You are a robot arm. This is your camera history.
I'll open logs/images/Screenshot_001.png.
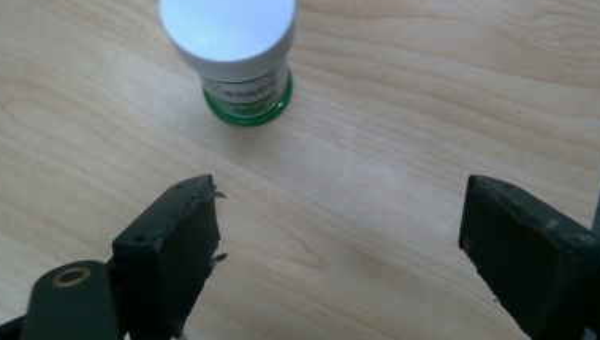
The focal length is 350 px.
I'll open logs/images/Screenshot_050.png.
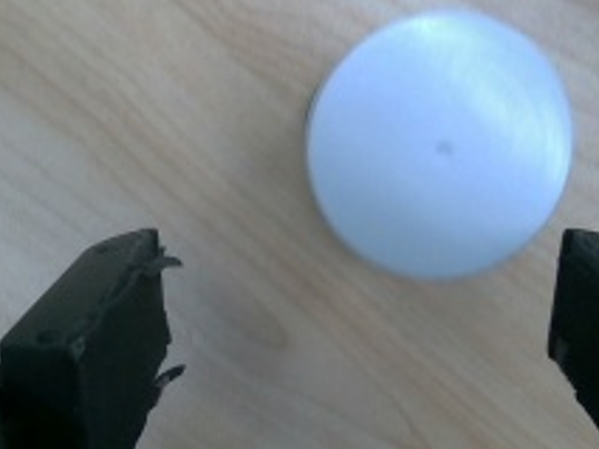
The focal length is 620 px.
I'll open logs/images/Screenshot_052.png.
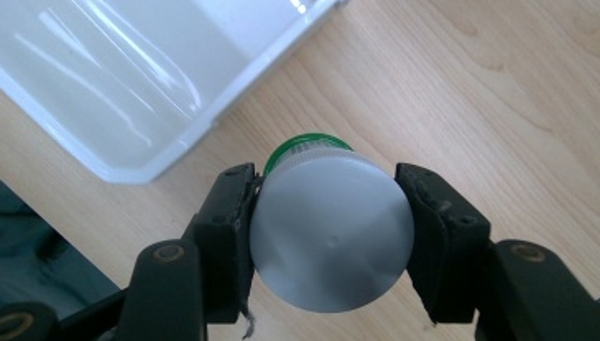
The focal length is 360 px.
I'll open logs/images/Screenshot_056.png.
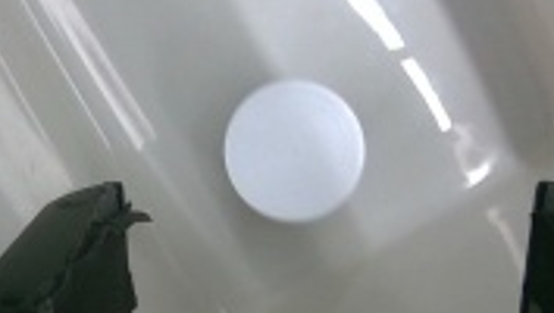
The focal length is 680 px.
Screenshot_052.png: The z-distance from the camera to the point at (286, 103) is 272 millimeters.
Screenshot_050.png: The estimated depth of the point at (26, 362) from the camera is 68 millimeters.
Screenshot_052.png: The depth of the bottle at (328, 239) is 85 millimeters.
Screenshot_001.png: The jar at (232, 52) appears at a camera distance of 99 millimeters.
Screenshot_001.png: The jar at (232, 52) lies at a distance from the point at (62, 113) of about 96 millimeters.
